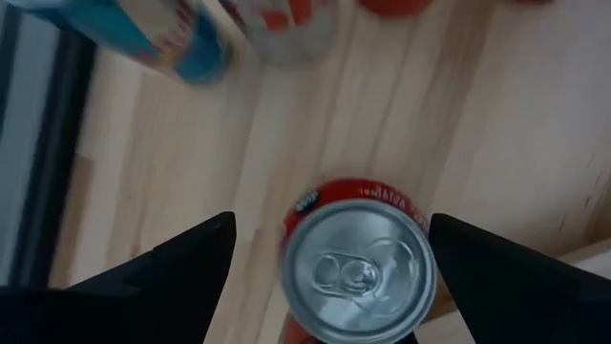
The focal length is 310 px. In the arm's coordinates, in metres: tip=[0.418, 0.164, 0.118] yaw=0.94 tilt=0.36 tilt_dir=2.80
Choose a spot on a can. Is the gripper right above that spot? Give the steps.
Can: at (359, 270)
Spot straight below the gripper: (336, 228)
Gap right in the image ≈ 0.008 m
Gap up in the image ≈ -0.013 m
Image right, in the arm's axes = (cos(yaw), sin(yaw)) = (cos(0.94), sin(0.94)) = (0.590, 0.808)
Image up, in the arm's axes = (-sin(yaw), cos(yaw)) = (-0.808, 0.590)
Move = gap right · image right + gap up · image up = 0.008 · (0.590, 0.808) + (-0.013) · (-0.808, 0.590) = (0.015, -0.001) m
Goal = tip + move = (0.418, 0.164) + (0.015, -0.001) = (0.433, 0.163) m
Distance to move = √(0.015² + (-0.001)²) = 0.015 m
Lined up (within 0.02 m)? 0.015 < 0.02, so yes
